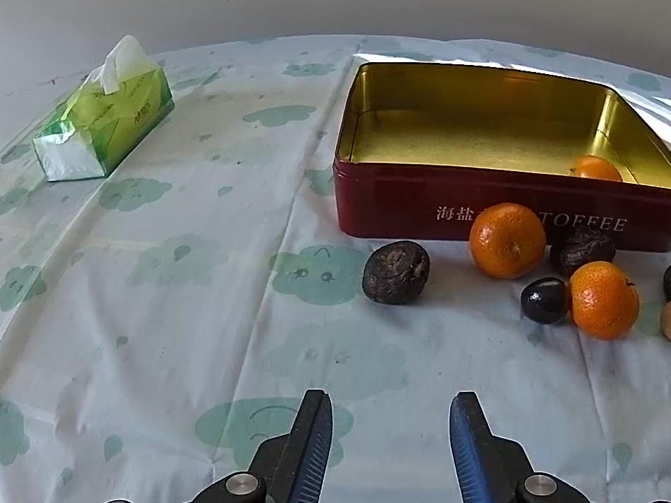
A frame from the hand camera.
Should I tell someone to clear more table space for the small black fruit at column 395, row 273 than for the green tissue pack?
no
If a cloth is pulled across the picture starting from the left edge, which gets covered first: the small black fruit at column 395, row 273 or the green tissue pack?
the green tissue pack
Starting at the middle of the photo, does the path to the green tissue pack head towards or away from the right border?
away from
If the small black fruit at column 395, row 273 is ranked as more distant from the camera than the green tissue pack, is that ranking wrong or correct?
wrong
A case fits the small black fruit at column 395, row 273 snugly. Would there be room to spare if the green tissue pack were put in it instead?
no
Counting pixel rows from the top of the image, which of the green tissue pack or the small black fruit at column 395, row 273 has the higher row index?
the small black fruit
